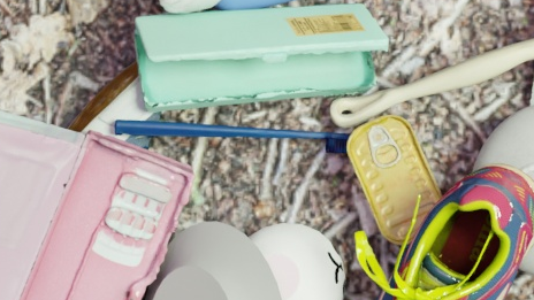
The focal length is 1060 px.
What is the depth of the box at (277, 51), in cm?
81.0
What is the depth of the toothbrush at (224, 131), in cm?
83.0
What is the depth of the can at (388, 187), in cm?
82.2
